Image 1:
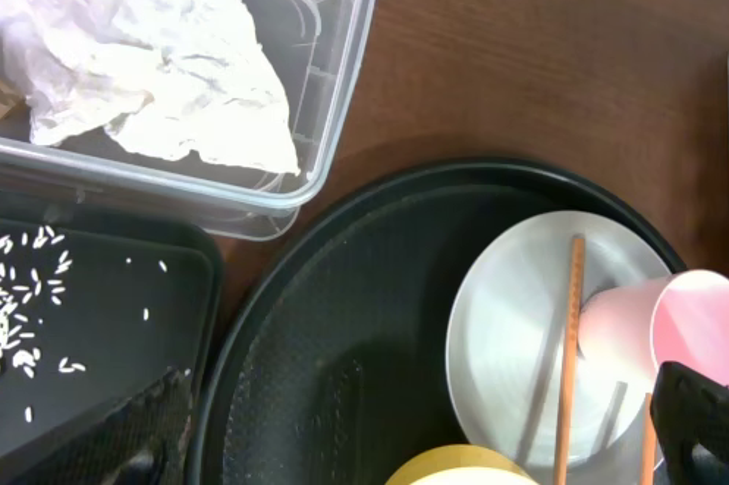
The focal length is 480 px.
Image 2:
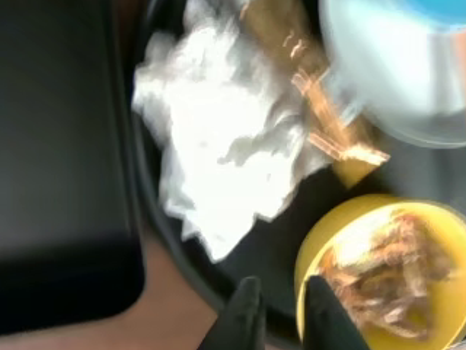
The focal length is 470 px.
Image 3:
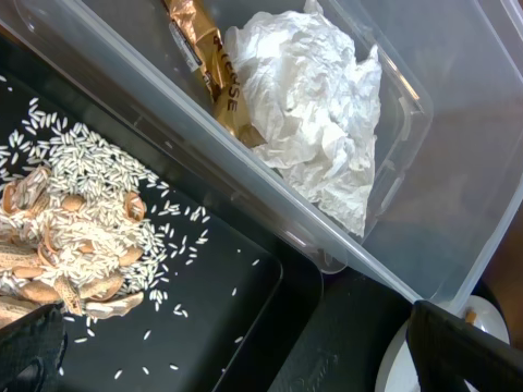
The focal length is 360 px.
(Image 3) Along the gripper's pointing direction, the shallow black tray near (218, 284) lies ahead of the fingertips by 5 inches.
